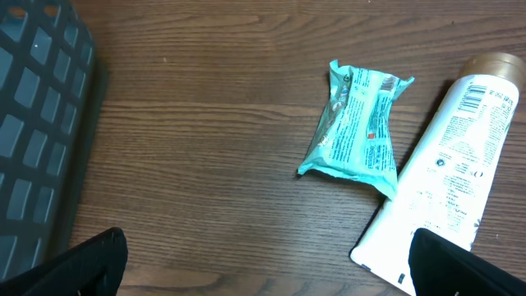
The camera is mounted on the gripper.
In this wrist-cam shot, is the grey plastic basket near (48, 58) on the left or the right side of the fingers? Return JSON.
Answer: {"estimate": "left"}
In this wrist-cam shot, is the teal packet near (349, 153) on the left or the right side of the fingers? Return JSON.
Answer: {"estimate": "right"}
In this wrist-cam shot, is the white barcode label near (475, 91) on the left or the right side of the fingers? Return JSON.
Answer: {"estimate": "right"}
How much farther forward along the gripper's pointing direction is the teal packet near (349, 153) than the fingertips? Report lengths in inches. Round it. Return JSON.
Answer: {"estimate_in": 5}
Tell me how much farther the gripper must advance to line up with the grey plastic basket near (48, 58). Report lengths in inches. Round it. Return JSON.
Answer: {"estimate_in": 5}
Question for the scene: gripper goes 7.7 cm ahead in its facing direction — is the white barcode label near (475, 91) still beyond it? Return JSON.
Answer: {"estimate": true}
